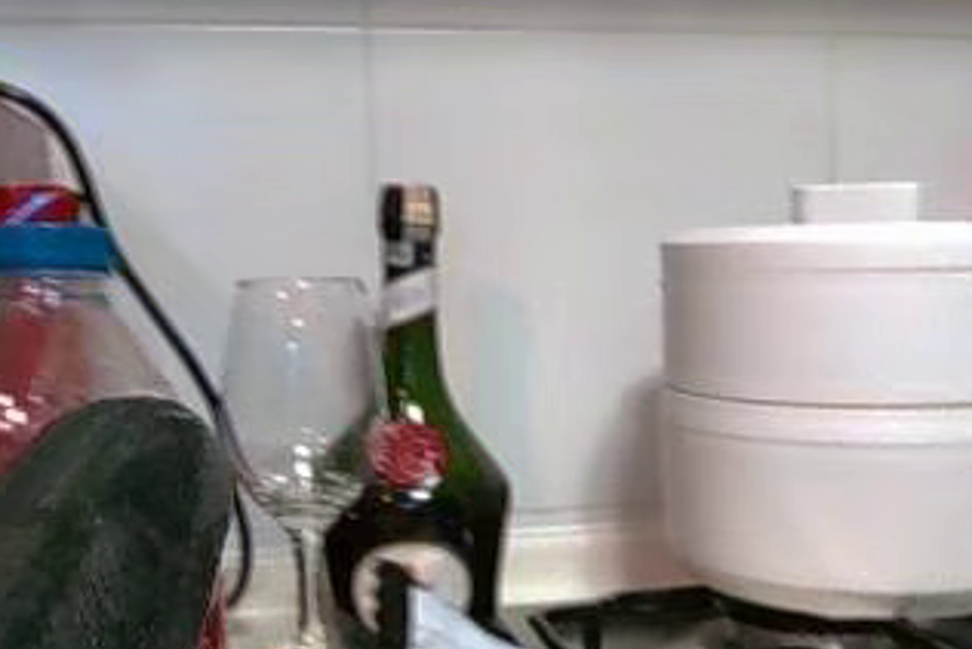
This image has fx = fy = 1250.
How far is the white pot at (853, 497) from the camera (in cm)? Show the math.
Physical span ≈ 8.9 cm
Edges: (851, 617), (856, 411)
Span in pixels = √((856 - 851)² + (617 - 411)²) = 206 px
Depth = focal length · physical span / span in pixels = 1250 · 8.9 / 206 = 54.0 cm
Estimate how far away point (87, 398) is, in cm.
29.5
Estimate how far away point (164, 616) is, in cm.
8.5
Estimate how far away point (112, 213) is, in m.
0.670
